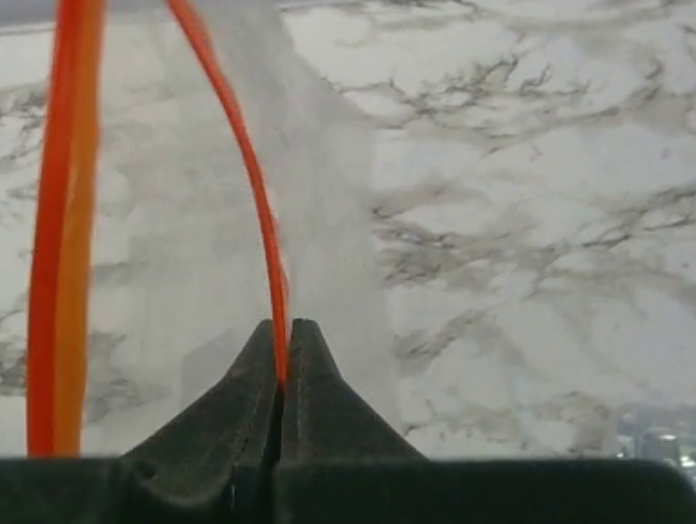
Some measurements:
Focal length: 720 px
Seen from the camera, the spot at (580, 441) lies at a depth of 419 mm.
The spot at (424, 248) and the spot at (580, 441) sit about 153 mm from each other.
In this image, the depth of the spot at (191, 319) is roughly 471 mm.
Between the spot at (424, 248) and the spot at (555, 452), the more distant from the lens is the spot at (424, 248).
The estimated distance from the spot at (268, 35) to the spot at (676, 135) is 316 mm.
The distance from the camera to the spot at (676, 135) is 502 mm.
The spot at (268, 35) sits 571 mm from the camera.
From the viewpoint of this photo, the spot at (349, 368) is 449 mm away.
